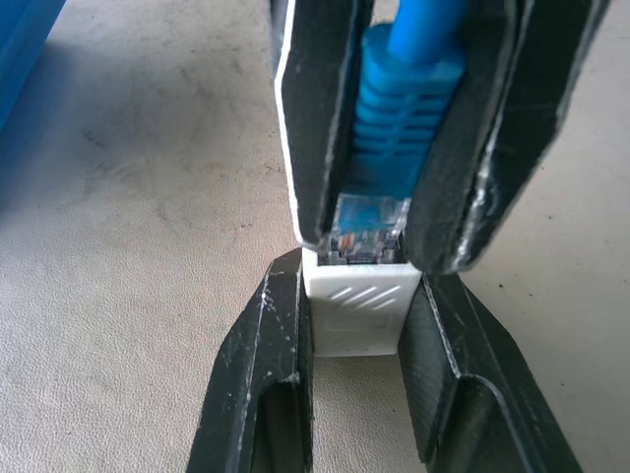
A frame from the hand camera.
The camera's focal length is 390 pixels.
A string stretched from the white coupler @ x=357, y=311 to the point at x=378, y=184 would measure 1.2 in.
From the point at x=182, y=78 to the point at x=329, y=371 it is 4.6 in.
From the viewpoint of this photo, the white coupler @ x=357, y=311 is 3.2 in away.
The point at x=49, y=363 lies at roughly 3.5 in from the camera.
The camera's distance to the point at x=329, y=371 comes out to 3.2 in.
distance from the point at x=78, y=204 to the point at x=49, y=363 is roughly 1.8 in
